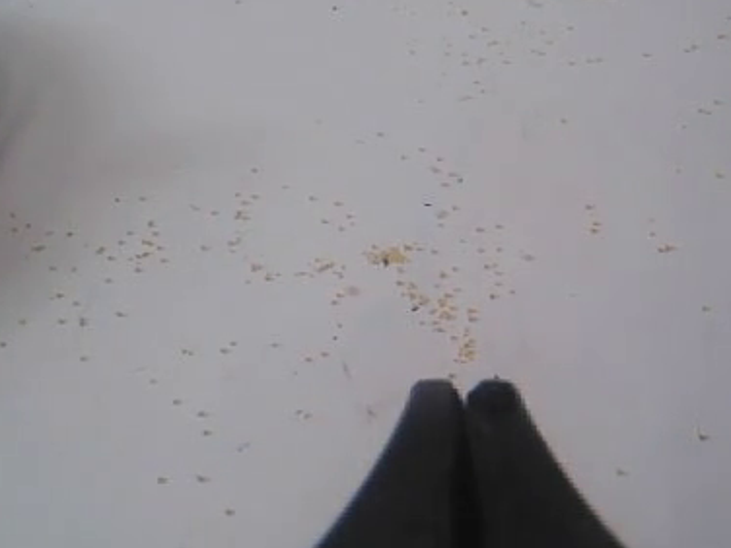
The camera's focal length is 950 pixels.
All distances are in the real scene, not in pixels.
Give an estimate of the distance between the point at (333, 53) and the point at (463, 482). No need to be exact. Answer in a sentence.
The Euclidean distance from the point at (333, 53) to the point at (463, 482) measures 0.31 meters.
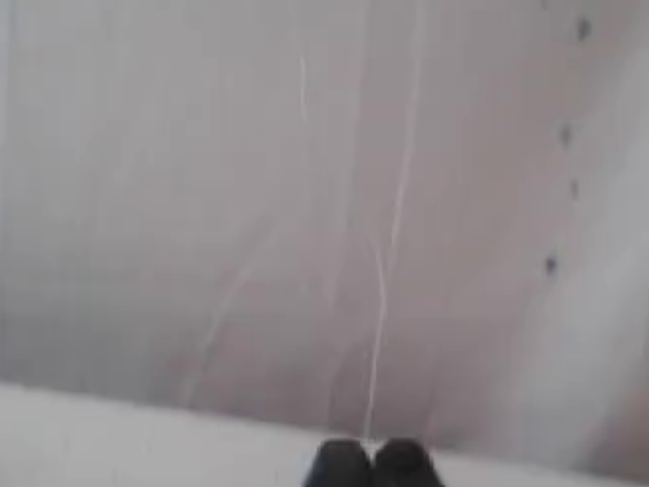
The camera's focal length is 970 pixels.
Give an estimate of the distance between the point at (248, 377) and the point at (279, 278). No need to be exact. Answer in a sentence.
The Euclidean distance from the point at (248, 377) to the point at (279, 278) measures 0.09 meters.
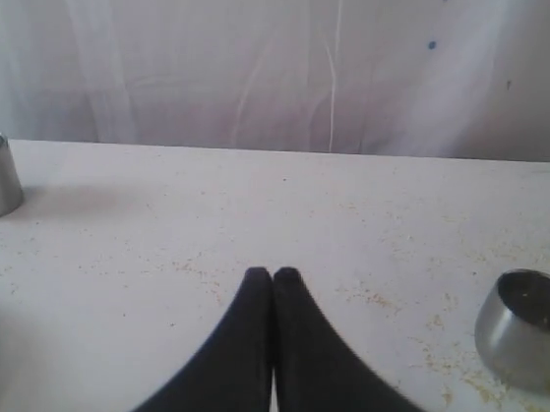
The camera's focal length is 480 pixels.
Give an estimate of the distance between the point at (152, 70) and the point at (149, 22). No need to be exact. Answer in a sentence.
The Euclidean distance from the point at (152, 70) to the point at (149, 22) measures 0.07 meters.
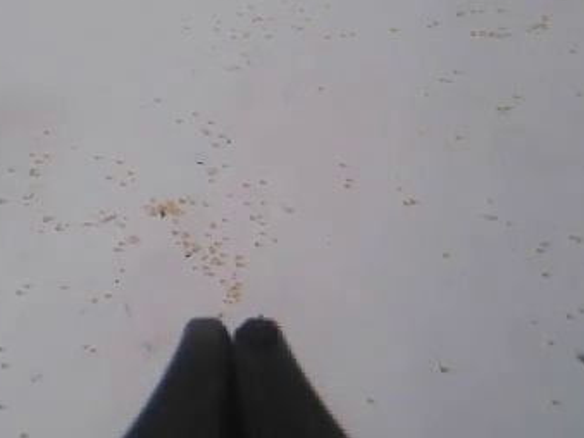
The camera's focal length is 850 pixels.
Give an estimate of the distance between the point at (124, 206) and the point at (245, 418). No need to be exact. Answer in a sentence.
The Euclidean distance from the point at (124, 206) to the point at (245, 418) measures 0.22 meters.
